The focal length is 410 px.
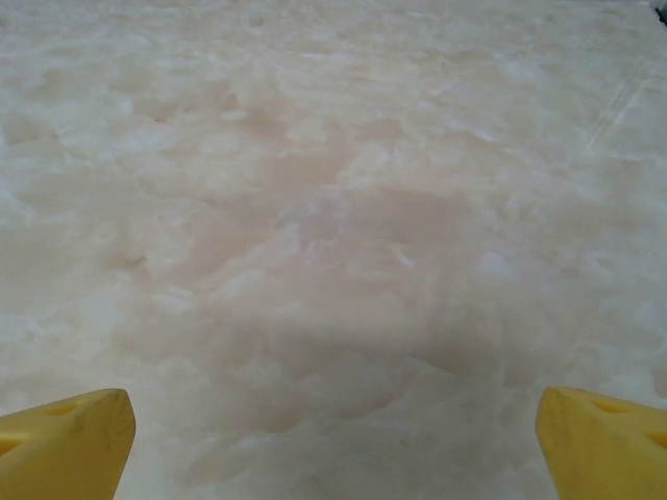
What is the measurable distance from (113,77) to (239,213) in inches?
6.95

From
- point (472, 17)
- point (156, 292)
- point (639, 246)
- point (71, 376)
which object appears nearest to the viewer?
point (71, 376)

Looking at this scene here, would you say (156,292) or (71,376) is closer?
(71,376)

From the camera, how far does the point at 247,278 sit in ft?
0.710

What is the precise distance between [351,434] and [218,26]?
13.86 inches

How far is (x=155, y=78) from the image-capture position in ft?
1.030

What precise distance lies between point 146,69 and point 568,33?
36.7 cm

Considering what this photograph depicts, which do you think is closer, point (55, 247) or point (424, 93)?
point (55, 247)

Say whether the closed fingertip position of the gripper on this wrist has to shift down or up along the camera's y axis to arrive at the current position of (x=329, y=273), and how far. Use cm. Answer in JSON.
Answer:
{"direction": "up", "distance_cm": 2.5}

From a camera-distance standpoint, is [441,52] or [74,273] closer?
[74,273]

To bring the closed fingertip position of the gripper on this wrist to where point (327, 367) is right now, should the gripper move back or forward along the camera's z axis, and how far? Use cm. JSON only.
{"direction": "forward", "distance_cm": 9.7}

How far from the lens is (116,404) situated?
8.9 cm

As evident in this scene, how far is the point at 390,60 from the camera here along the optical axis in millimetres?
334

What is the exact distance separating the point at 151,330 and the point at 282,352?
2.58 inches

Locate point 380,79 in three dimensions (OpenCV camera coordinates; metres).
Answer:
(0.037, -0.136, 0.319)

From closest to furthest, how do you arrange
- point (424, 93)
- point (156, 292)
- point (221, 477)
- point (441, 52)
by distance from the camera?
point (221, 477) < point (156, 292) < point (424, 93) < point (441, 52)

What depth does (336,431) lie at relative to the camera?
0.574ft

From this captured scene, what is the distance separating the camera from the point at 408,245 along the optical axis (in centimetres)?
23.1

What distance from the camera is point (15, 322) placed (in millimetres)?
200

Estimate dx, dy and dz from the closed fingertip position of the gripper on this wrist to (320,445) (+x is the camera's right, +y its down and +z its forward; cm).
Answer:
(-0.6, 4.5, 7.8)

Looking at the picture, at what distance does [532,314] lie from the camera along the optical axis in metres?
0.208

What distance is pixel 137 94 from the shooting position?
303 millimetres

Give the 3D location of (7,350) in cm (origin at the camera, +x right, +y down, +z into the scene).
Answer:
(-15.4, 4.6, 19.2)

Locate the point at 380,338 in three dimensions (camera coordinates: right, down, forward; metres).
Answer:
(0.023, 0.041, 0.199)

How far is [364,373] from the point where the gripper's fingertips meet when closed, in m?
0.099

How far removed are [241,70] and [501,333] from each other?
0.270 metres

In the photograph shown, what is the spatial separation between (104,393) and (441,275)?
17.2 cm
